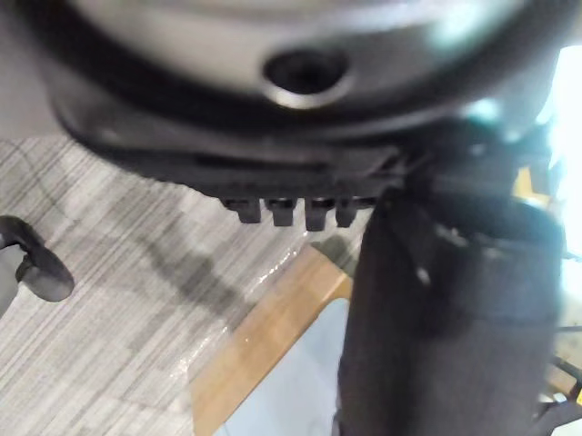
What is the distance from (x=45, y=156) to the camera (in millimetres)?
517

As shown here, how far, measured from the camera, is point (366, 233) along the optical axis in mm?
59

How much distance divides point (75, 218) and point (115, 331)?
29.8 centimetres

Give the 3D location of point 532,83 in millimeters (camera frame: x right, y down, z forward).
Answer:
(35, -23, 42)

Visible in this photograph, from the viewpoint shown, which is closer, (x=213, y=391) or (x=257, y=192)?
(x=257, y=192)

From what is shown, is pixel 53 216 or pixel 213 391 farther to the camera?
pixel 213 391

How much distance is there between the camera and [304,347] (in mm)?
602

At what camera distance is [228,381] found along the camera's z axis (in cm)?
67.9

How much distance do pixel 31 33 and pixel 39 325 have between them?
83.4 cm

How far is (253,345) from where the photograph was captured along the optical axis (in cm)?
69.0

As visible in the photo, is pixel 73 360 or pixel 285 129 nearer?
pixel 285 129

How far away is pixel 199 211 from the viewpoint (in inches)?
26.10

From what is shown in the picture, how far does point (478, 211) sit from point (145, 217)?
69.4cm

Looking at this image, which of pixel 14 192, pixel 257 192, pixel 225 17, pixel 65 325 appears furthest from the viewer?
pixel 65 325

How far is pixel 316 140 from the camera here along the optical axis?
1.85 inches

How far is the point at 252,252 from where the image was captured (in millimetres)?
768

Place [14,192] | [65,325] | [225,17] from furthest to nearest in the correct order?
[65,325], [14,192], [225,17]

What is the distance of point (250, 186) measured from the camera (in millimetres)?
68

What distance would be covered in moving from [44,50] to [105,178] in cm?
65.2

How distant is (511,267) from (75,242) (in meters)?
0.752

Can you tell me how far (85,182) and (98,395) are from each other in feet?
1.900

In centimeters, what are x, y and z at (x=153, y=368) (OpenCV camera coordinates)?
(-42.2, 38.1, 77.7)

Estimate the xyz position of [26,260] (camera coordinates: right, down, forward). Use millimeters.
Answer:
(-499, 48, 493)
